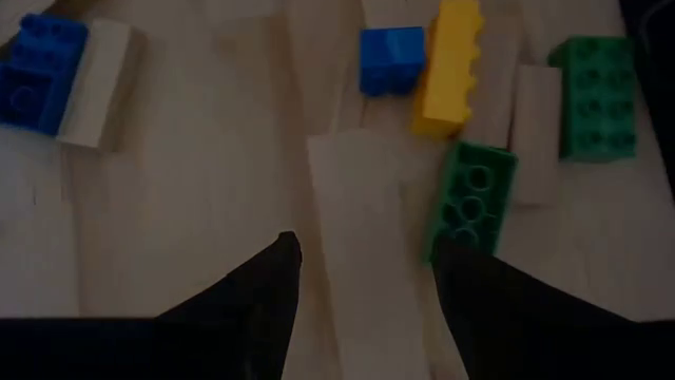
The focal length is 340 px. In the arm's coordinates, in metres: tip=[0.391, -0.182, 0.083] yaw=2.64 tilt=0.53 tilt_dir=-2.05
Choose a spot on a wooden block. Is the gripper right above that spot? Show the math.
Wooden block: at (359, 242)
Where the gripper would land: (360, 254)
Error right in the picture ≈ 0.000 m
Error up in the picture ≈ 0.007 m
Picture right, in the arm's axes = (cos(yaw), sin(yaw)) = (cos(2.64), sin(2.64)) = (-0.877, 0.481)
Picture up, in the arm's axes = (-sin(yaw), cos(yaw)) = (-0.481, -0.877)
Move = error right · picture right + error up · picture up = 0.000 · (-0.877, 0.481) + 0.007 · (-0.481, -0.877) = (-0.003, -0.006) m
Target = tip + move = (0.391, -0.182) + (-0.003, -0.006) = (0.388, -0.188) m
Distance to move = √((-0.003)² + (-0.006)²) = 0.007 m
Lined up (within 0.02 m)? 0.007 < 0.02, so yes
